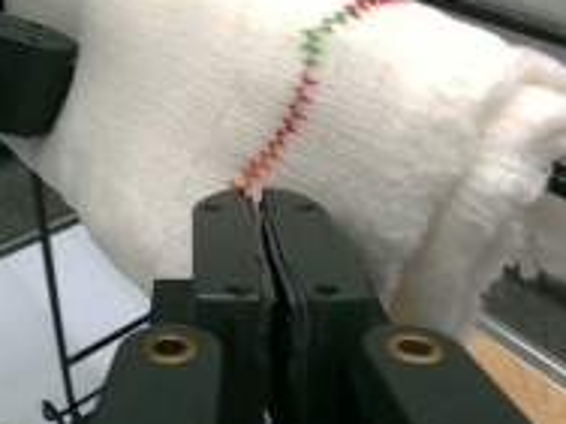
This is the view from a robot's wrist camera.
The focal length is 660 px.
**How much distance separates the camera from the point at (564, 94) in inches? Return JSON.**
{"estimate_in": 4.3}

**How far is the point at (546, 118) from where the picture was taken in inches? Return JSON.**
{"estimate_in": 4.0}

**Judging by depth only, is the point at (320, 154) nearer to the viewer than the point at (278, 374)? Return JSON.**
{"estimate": false}

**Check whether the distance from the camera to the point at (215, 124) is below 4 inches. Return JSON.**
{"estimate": false}

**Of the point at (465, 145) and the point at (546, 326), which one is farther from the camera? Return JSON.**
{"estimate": "point at (546, 326)"}

